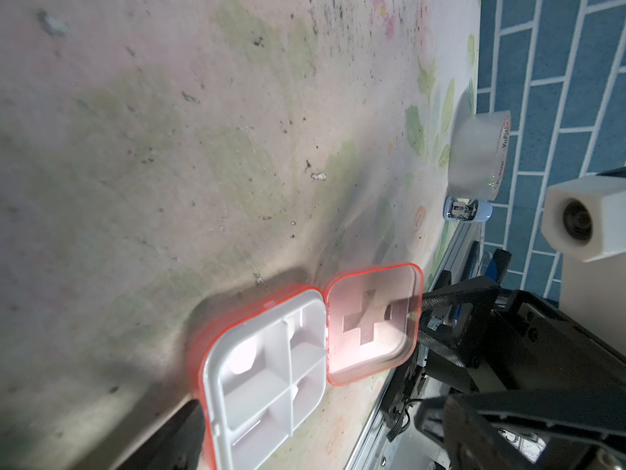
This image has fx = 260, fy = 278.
Are the camera and pixel (513, 19) separated by more than 700 millimetres? Answer: No.
Of pixel (522, 284) and pixel (125, 76), which lies nearer to the camera? Answer: Pixel (125, 76).
What is the distance between the camera and pixel (420, 303) (millimeters)? Answer: 170 millimetres.
